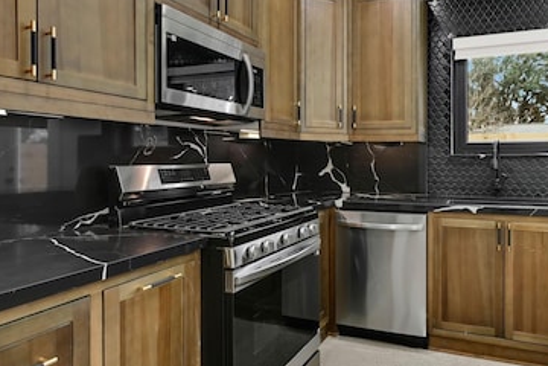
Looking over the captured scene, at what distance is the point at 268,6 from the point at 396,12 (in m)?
0.95

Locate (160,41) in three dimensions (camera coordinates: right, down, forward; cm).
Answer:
(-45, -58, 183)

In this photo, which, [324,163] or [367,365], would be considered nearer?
[367,365]

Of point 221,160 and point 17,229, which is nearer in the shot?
point 17,229

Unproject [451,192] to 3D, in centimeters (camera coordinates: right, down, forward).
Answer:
(137, 8, 306)

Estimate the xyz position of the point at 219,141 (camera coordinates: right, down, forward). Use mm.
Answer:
(-312, -269, 2759)

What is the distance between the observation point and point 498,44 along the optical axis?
9.31 feet

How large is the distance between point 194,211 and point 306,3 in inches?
63.7

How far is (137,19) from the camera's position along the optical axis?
175 cm

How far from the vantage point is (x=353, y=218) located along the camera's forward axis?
9.19 ft

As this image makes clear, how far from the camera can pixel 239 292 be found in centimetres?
173

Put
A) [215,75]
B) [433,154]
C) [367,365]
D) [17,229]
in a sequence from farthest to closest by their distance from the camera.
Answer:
[433,154], [367,365], [215,75], [17,229]

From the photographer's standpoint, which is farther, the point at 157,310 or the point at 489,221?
the point at 489,221

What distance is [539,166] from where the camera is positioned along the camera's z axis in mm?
2738

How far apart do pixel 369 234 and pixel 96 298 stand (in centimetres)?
182

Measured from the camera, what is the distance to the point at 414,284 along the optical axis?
104 inches

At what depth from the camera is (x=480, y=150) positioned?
2.96m

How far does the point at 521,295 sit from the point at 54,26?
262 cm

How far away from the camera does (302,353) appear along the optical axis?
2214 millimetres

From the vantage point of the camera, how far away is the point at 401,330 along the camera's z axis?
8.88 ft

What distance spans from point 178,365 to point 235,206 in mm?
1071

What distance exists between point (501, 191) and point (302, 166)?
161cm

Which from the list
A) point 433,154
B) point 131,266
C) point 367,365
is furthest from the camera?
point 433,154
